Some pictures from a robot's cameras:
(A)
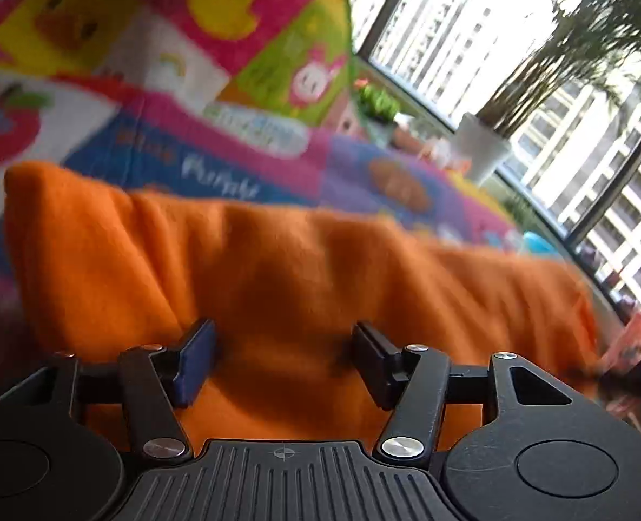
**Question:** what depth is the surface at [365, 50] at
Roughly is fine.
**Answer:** About 105 inches.

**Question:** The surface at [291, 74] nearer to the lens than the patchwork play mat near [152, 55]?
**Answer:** No.

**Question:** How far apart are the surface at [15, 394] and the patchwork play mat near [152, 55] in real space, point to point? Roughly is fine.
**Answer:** About 21 inches.

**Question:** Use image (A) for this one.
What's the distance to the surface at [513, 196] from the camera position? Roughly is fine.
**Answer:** About 72 inches.

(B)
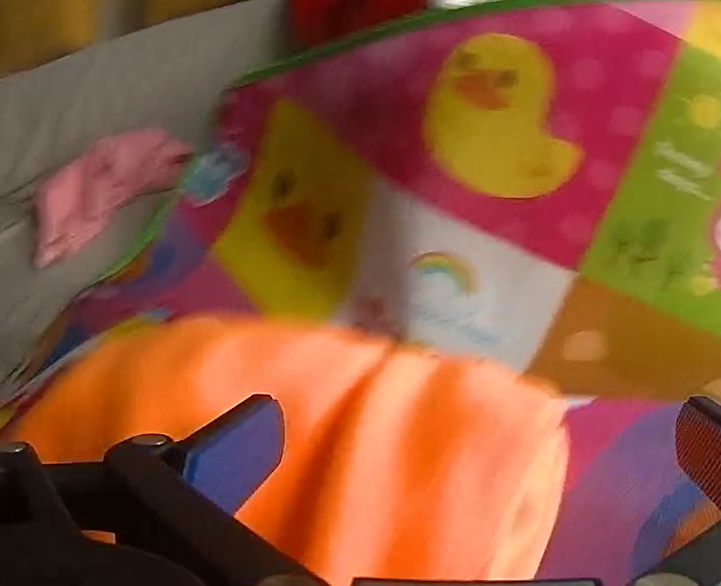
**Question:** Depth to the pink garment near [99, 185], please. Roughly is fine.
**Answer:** About 37 inches.

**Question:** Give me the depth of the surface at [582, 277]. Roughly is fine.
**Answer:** About 18 inches.

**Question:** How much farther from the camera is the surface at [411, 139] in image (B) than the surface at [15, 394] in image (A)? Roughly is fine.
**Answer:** 16 inches.

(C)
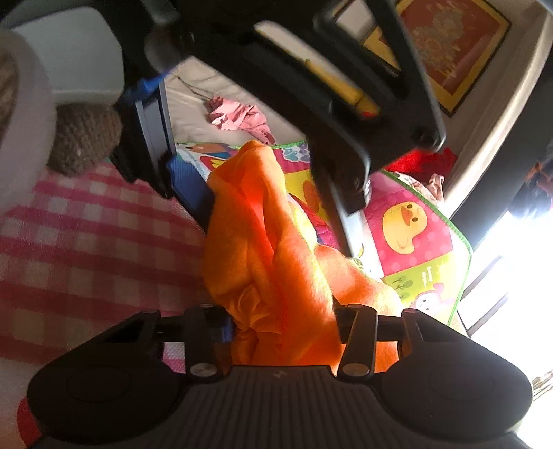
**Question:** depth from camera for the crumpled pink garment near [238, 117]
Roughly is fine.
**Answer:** About 36 inches.

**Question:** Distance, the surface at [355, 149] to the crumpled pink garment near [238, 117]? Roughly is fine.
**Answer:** About 38 inches.

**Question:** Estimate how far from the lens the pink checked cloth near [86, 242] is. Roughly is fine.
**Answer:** About 5 inches.

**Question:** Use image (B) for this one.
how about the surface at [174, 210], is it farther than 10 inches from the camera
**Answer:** Yes.

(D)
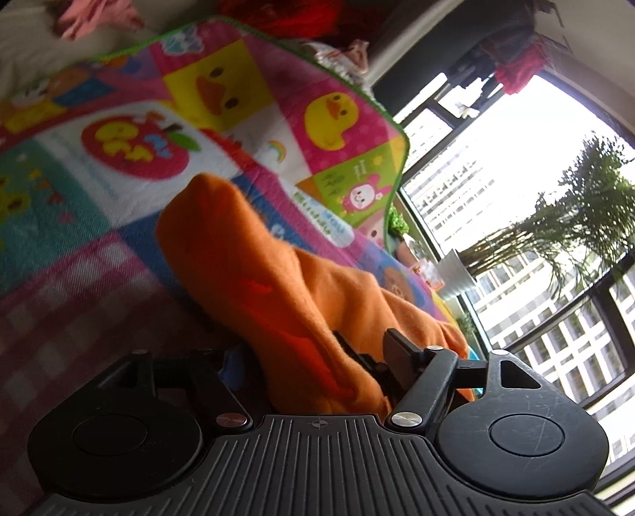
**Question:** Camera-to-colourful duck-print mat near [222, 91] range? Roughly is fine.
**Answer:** About 21 inches.

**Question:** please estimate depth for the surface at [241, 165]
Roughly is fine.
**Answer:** About 14 inches.

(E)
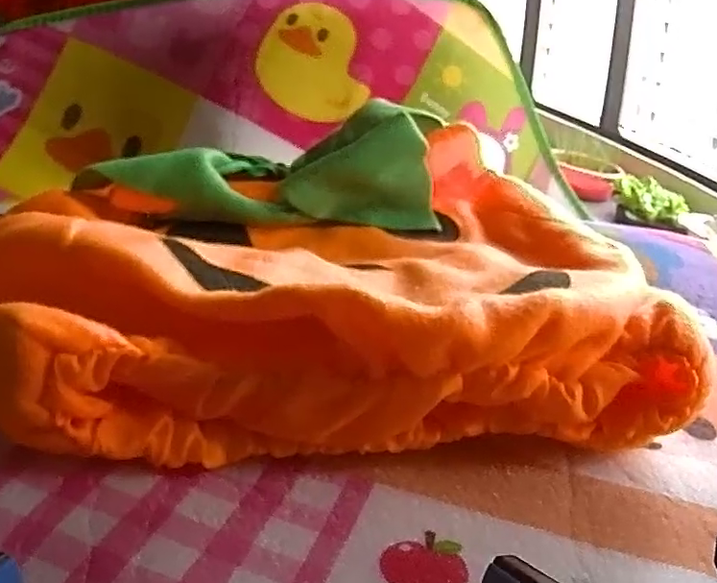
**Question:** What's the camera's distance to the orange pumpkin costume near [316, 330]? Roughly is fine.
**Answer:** About 9 inches.

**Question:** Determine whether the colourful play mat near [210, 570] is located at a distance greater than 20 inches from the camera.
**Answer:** No.

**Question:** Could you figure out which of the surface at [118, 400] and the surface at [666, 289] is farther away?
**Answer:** The surface at [666, 289].

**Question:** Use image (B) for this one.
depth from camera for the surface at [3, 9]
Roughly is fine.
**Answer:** About 54 inches.

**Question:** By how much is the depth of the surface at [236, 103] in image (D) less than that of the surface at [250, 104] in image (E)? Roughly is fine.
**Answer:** 6 inches.

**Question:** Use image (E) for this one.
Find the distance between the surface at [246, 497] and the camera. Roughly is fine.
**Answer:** About 9 inches.

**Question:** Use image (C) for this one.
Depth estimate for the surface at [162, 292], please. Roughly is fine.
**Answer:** About 6 inches.

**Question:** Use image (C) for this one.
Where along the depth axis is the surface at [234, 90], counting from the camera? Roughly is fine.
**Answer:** About 47 inches.

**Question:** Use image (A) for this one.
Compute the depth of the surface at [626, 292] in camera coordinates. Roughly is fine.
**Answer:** About 66 inches.

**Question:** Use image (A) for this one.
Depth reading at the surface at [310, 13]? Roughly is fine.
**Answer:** About 21 inches.

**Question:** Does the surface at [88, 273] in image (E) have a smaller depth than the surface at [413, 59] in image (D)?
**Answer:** Yes.

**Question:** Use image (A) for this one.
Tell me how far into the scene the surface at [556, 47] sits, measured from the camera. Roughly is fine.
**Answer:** About 56 inches.

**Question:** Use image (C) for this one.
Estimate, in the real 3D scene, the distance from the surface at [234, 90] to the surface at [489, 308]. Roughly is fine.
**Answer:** About 120 inches.

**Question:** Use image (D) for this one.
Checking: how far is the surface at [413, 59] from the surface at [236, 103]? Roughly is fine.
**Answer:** About 31 inches.

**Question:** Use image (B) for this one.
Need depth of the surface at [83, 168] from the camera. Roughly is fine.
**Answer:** About 37 inches.

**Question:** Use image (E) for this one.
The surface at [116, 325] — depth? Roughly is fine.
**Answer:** About 10 inches.

